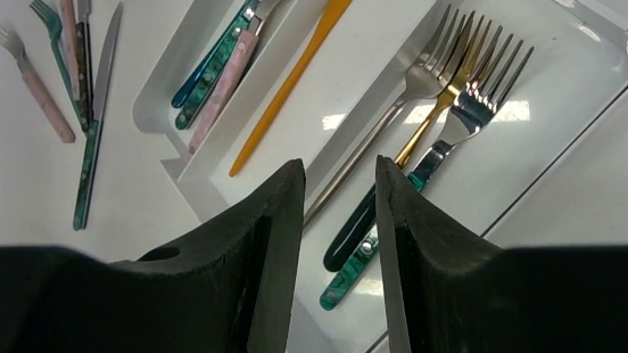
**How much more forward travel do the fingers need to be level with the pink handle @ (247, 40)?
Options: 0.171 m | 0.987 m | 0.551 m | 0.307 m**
0.171 m

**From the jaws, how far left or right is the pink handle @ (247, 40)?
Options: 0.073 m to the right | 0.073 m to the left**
0.073 m to the left

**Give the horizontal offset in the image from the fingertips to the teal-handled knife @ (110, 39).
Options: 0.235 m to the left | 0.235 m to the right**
0.235 m to the left

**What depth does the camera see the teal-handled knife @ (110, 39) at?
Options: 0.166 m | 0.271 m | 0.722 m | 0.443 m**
0.443 m

